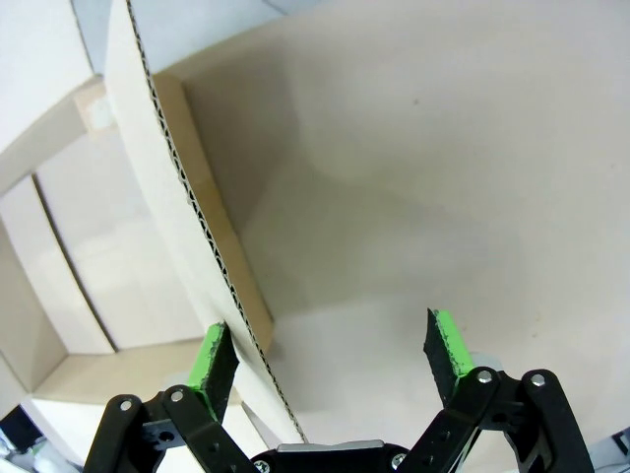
(1) Give me the depth of pixel (485, 348). Give it in centimetres.
Solution: 32.4 cm
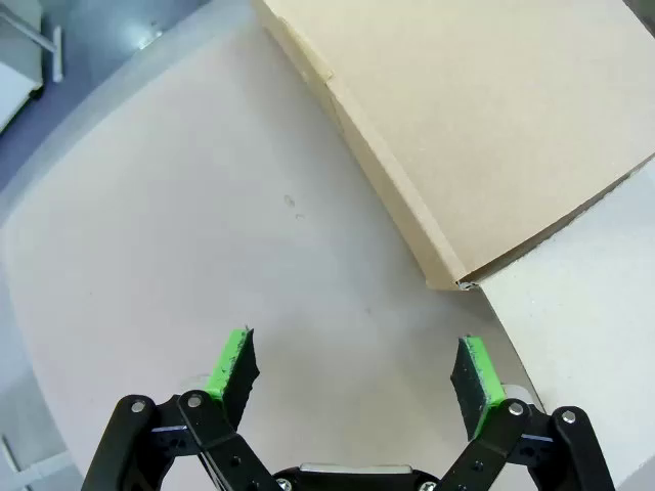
(2) Give me the depth of pixel (411, 96). Give it in centimetres.
Solution: 14.3 cm
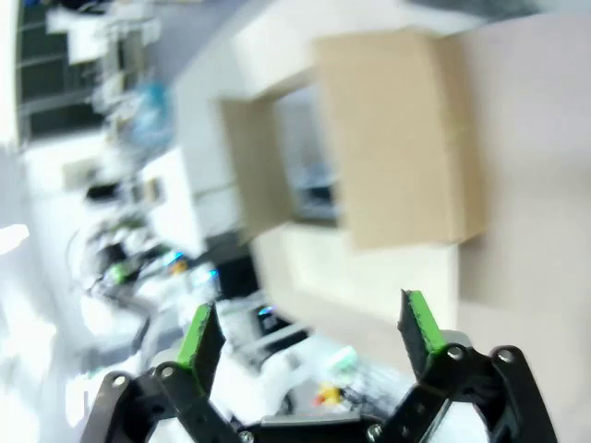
(3) Give me the depth of pixel (136, 90). Give it in centimetres.
Solution: 367.0 cm
